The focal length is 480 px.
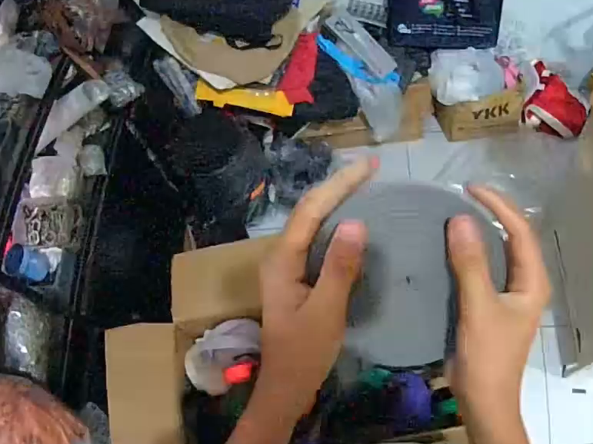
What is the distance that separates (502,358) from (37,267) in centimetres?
99.6

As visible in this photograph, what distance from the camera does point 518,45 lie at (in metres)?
1.743

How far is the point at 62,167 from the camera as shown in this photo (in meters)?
1.121

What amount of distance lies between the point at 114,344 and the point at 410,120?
1.382 meters

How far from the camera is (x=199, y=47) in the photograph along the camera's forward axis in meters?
1.426

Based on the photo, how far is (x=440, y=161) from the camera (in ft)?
5.851

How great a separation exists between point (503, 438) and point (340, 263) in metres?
0.171

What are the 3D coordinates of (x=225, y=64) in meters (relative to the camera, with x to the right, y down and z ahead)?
(-0.233, -0.508, 1.452)

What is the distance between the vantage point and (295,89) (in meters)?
1.529

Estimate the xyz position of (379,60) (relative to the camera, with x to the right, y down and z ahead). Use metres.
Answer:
(0.283, -0.584, 1.608)

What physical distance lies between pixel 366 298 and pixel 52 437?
2.485ft

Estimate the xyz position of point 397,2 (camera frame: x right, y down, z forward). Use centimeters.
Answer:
(34.1, -80.1, 155.3)

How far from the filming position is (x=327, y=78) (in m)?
1.596

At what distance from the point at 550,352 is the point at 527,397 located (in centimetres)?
17.5

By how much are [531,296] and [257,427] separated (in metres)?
0.199

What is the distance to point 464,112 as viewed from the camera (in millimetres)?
1678

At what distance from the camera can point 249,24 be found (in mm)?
1454

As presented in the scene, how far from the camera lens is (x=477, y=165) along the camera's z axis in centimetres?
171.6
